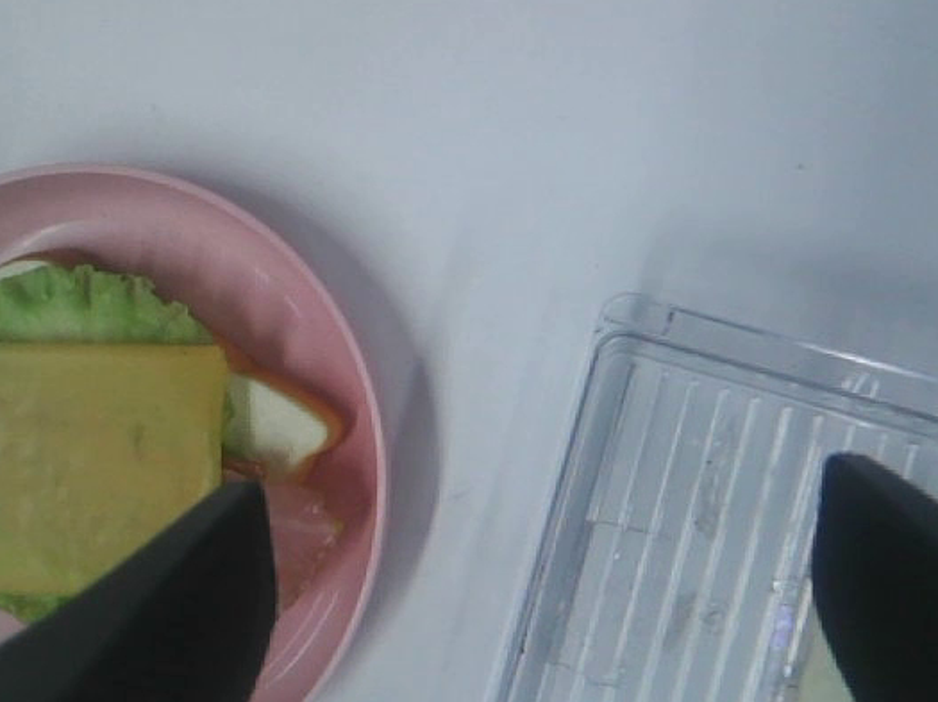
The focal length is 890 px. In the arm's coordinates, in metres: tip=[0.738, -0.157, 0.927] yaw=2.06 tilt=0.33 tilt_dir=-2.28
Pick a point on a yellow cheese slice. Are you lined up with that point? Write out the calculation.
Yellow cheese slice: pixel (88, 447)
Going straight down, the gripper lands at: (582, 356)
Gap right in the picture ≈ -0.157 m
Gap up in the picture ≈ -0.027 m
Picture right, in the arm's axes = (cos(yaw), sin(yaw)) = (cos(2.06), sin(2.06)) = (-0.470, 0.883)
Picture up, in the arm's axes = (-sin(yaw), cos(yaw)) = (-0.883, -0.470)
Move = gap right × picture right + gap up × picture up = -0.157 × (-0.470, 0.883) + (-0.027) × (-0.883, -0.470) = (0.098, -0.126) m
Goal = tip + move = (0.738, -0.157) + (0.098, -0.126) = (0.836, -0.283) m
Length of the move = √(0.098² + (-0.126)²) = 0.160 m
Lined up (within 0.02 m)? 0.160 ≥ 0.02, so no
